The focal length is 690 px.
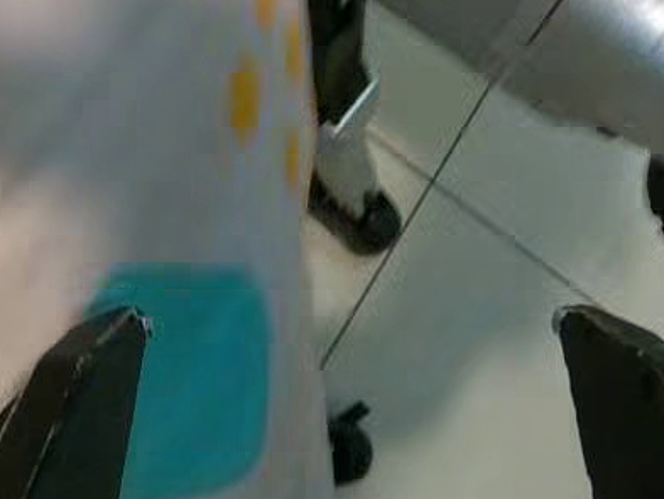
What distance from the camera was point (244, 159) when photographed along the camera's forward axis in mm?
161

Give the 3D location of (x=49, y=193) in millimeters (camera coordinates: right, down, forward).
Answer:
(-43, -8, 103)

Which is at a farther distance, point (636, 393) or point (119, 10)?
point (119, 10)

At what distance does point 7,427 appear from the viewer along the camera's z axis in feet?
0.25

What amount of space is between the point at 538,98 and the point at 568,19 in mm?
38

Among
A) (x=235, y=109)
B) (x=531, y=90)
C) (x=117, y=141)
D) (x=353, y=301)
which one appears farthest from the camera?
(x=353, y=301)

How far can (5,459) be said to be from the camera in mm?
72

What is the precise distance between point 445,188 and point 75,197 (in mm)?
691

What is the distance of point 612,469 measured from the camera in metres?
0.09

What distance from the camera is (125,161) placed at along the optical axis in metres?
0.12

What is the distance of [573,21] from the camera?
0.744 feet

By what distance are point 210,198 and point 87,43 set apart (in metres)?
0.04

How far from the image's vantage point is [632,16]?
21.8 centimetres

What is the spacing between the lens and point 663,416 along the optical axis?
0.08 m

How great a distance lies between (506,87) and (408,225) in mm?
472

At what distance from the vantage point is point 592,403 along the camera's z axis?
10.1 cm

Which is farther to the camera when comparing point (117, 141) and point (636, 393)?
point (117, 141)

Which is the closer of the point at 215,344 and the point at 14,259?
the point at 14,259

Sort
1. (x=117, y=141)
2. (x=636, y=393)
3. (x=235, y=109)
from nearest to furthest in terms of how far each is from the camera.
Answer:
1. (x=636, y=393)
2. (x=117, y=141)
3. (x=235, y=109)

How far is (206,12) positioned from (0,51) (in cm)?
5.5

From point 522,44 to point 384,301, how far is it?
0.51 metres

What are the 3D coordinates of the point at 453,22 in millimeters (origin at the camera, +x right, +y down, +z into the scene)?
(44, -83, 256)

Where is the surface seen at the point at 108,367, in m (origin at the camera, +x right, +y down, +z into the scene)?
(-0.030, 0.016, 0.091)
